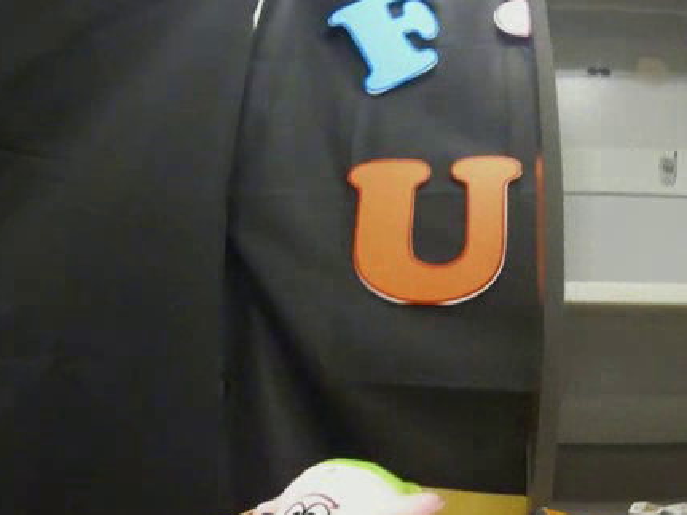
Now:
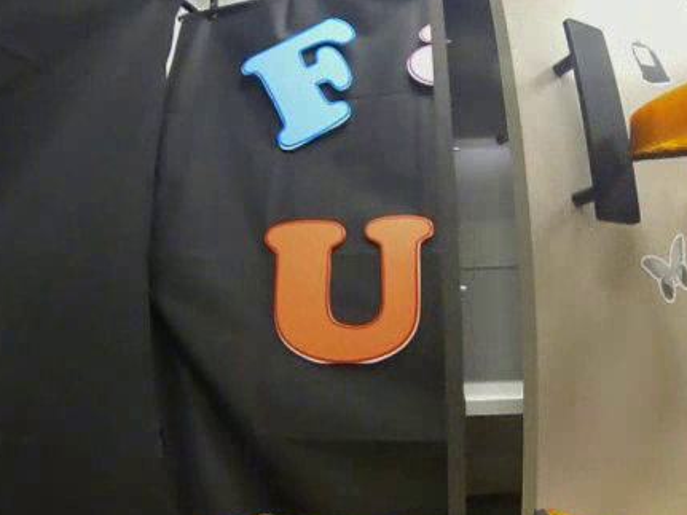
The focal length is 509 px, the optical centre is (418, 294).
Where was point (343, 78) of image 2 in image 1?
[430, 29]
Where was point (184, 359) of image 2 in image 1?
[257, 298]
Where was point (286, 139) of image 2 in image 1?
[372, 84]
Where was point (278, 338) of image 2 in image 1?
[356, 276]
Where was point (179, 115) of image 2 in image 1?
[265, 62]
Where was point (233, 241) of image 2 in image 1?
[315, 179]
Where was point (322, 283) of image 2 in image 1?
[405, 221]
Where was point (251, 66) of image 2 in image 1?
[337, 17]
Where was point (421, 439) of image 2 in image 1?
[504, 385]
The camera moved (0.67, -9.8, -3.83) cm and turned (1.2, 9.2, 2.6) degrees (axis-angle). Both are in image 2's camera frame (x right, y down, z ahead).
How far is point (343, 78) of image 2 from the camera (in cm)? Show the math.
Match in image 1: (430, 29)
Lens distortion: too large to triangulate
Estimated depth ≈ 97.2 cm
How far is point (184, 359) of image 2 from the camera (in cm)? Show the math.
Match in image 1: (257, 298)
Lens distortion: too large to triangulate
Estimated depth ≈ 89.4 cm
